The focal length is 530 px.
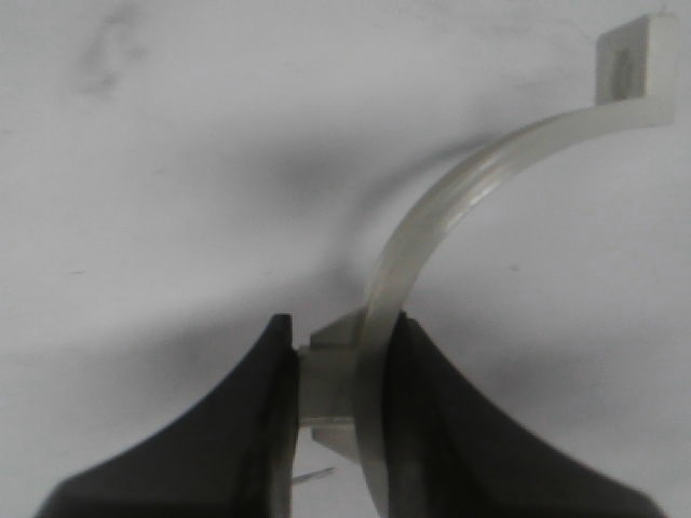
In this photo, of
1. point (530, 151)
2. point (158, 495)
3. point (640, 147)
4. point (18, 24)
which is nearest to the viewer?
point (158, 495)

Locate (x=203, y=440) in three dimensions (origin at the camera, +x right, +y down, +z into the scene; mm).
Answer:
(-19, 28, 72)

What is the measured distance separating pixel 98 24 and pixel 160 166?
46 millimetres

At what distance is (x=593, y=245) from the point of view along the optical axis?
17.9cm

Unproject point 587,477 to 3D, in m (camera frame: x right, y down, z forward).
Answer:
(0.030, 0.030, 0.066)

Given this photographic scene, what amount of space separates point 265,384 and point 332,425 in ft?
0.12

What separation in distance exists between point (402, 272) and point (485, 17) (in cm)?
10.4

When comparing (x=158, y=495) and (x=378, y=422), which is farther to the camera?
(x=378, y=422)

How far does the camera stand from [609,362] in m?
0.18

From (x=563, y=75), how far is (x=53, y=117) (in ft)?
0.53

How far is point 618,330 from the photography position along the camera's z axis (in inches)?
7.09

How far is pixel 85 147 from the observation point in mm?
163

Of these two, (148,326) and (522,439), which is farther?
(148,326)

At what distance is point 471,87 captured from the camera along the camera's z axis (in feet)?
0.57

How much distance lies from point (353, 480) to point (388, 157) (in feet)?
0.35

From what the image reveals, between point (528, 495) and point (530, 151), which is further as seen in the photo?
point (530, 151)

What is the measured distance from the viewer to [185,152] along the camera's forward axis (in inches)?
6.54

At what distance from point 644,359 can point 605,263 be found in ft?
0.12

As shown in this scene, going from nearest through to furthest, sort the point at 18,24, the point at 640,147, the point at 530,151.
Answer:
the point at 530,151 → the point at 18,24 → the point at 640,147

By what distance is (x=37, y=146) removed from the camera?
162 millimetres

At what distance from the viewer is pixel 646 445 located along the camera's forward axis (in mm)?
182

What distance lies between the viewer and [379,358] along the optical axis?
0.12 meters

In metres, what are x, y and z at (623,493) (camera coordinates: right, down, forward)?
(0.032, 0.030, 0.062)
